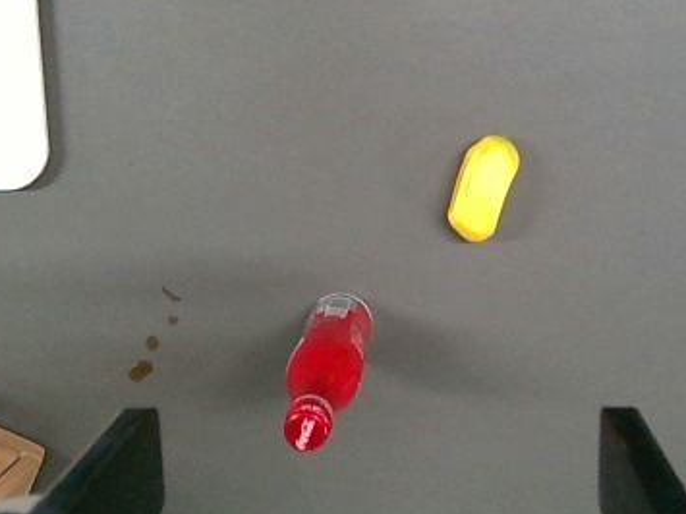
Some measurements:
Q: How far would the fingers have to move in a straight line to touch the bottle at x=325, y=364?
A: 365 mm.
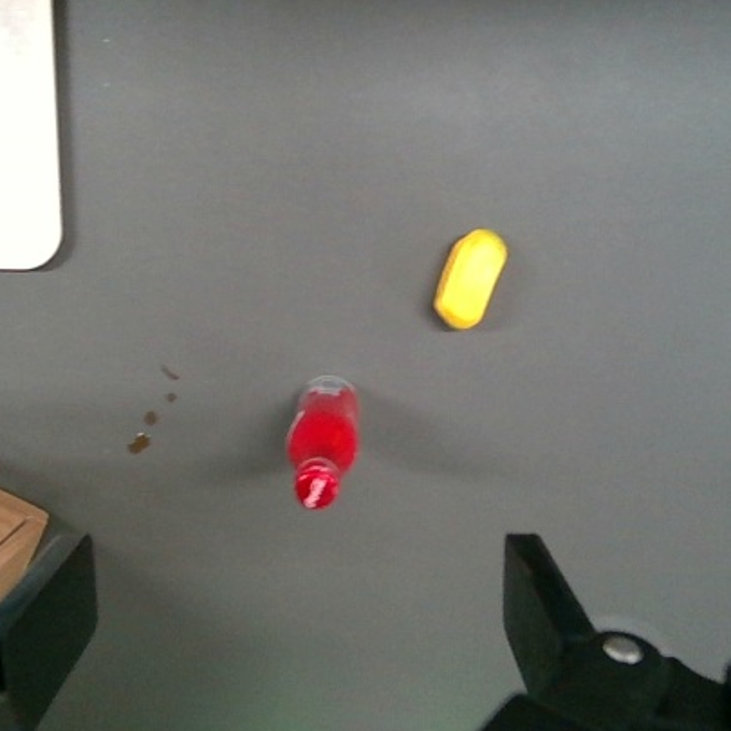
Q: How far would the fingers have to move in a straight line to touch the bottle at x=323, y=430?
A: 355 mm.
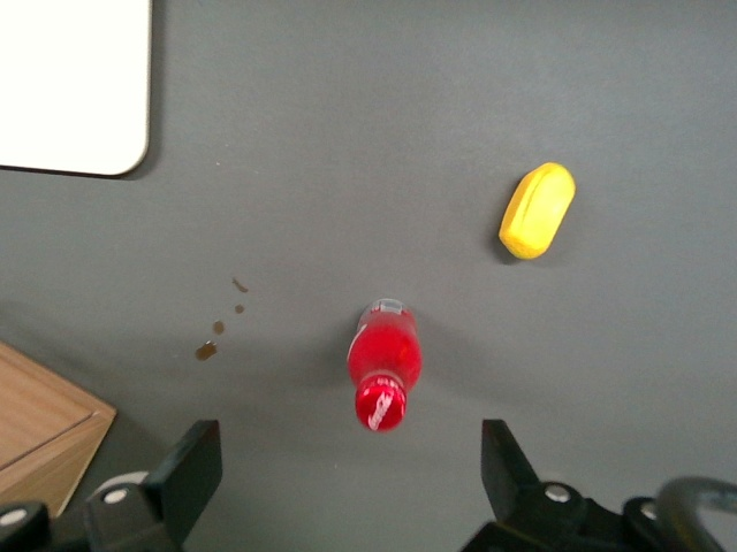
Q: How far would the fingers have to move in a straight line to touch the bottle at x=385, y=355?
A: 129 mm.
